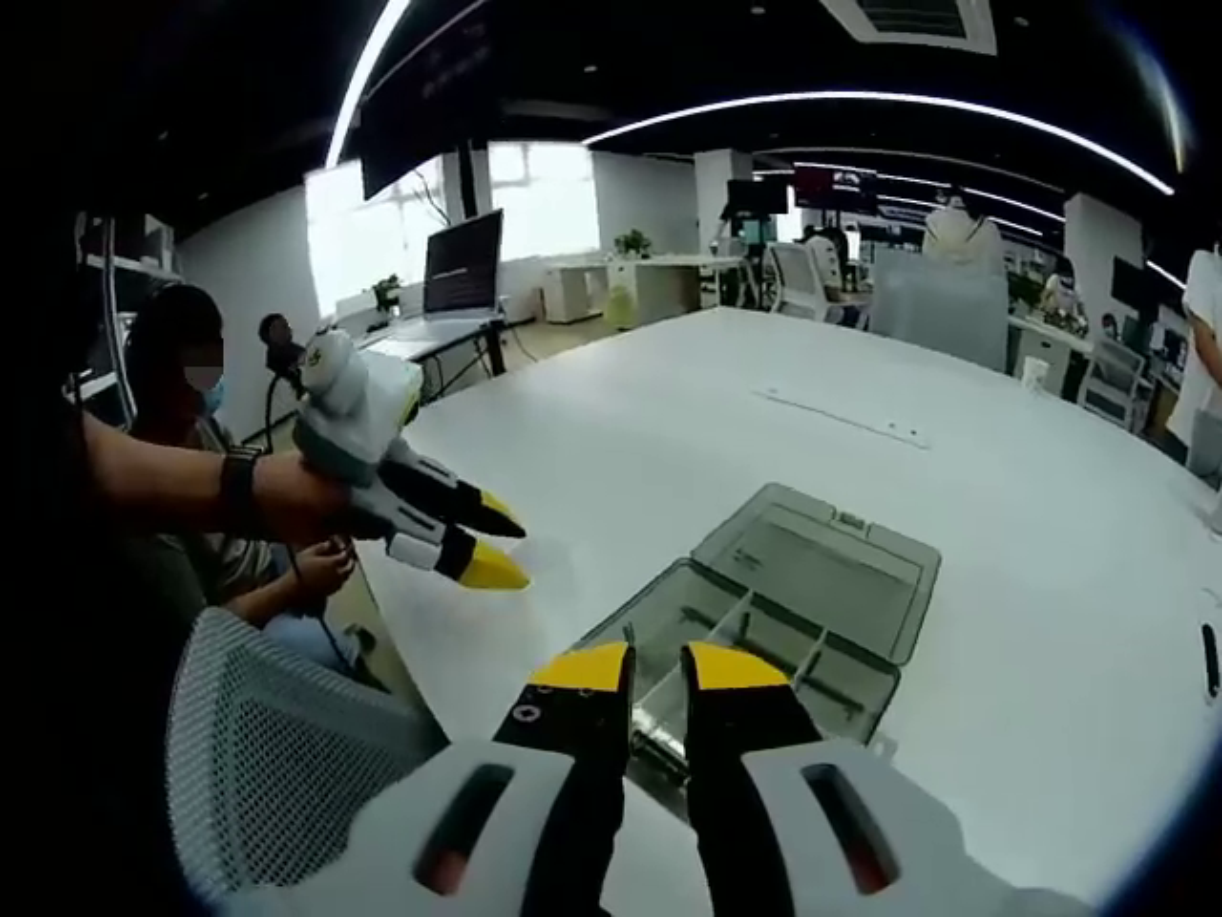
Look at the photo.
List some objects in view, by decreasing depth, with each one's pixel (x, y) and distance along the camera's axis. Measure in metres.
- black monitor: [886, 234], 4.435 m
- white cabinet: [571, 293], 4.356 m
- green potted plant: [634, 245], 4.081 m
- black monitor: [745, 197], 3.315 m
- black monitor: [820, 188], 2.157 m
- white office chair: [800, 293], 2.147 m
- green potted plant: [386, 291], 2.143 m
- white office chair: [955, 310], 0.828 m
- black monitor: [463, 258], 0.782 m
- gray plastic compartment box: [791, 579], 0.259 m

